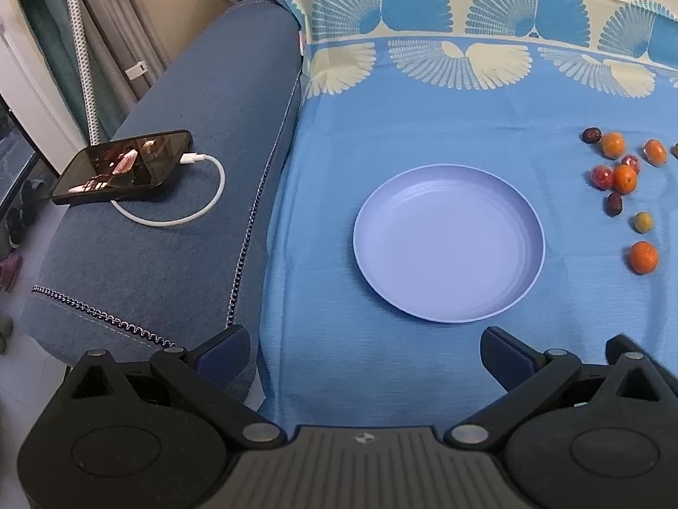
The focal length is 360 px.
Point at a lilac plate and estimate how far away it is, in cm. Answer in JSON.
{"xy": [448, 241], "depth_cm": 37.0}
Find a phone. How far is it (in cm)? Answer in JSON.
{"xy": [124, 168], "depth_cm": 26.0}
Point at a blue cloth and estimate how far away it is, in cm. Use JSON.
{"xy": [344, 358], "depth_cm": 31.5}
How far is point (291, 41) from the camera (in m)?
0.538
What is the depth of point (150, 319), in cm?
22.3
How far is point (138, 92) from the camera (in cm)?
67.5
